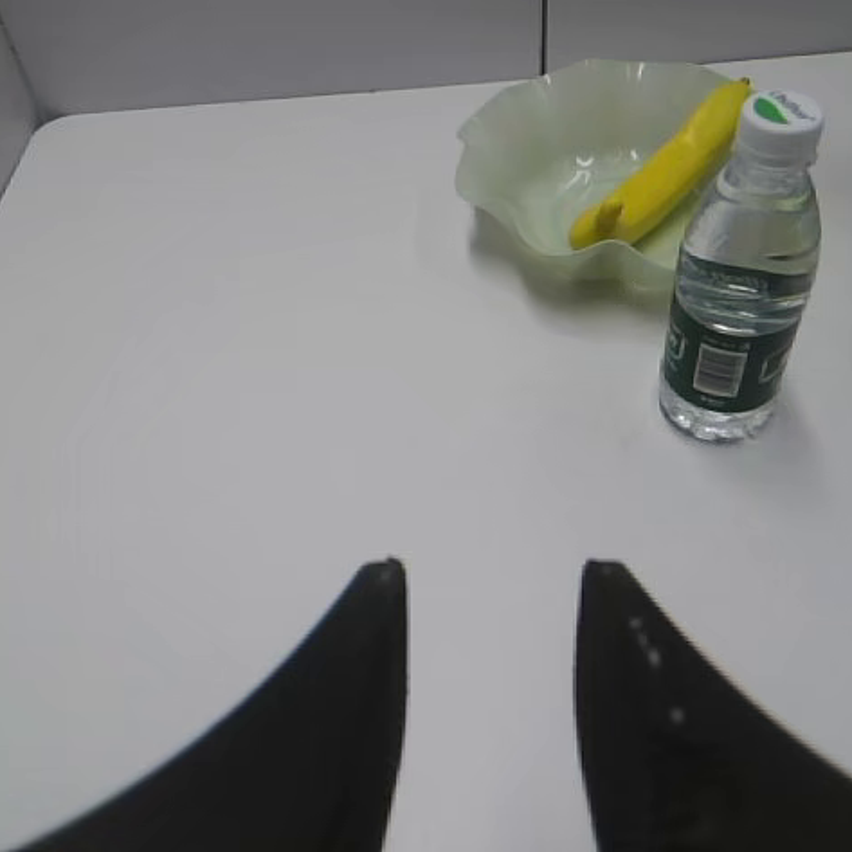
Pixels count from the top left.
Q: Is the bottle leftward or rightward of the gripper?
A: right
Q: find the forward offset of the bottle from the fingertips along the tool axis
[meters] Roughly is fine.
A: 0.26
